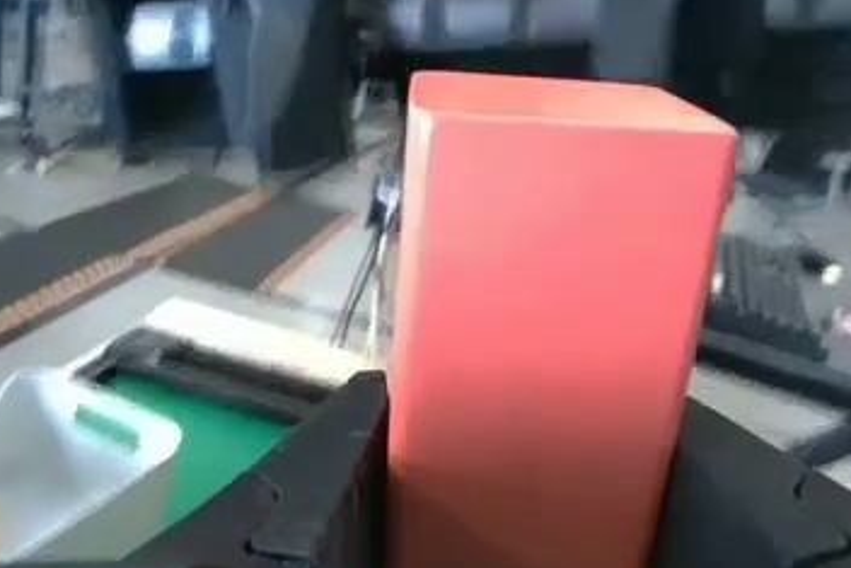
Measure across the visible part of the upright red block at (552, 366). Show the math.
Real span ≈ 2.9 cm
Opposite edges: (388, 353), (686, 377)
Apparent span = √((686 - 388)² + (377 - 353)²) = 299 px
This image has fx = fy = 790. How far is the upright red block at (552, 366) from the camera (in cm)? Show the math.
Depth = focal length × real span / apparent span = 790 × 2.9 / 299 = 7.7 cm
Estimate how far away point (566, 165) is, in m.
0.067
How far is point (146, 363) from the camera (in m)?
0.704
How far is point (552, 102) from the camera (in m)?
0.074
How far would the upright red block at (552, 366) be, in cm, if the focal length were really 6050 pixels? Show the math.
Depth = focal length × real span / apparent span = 6050 × 2.9 / 299 = 58.7 cm
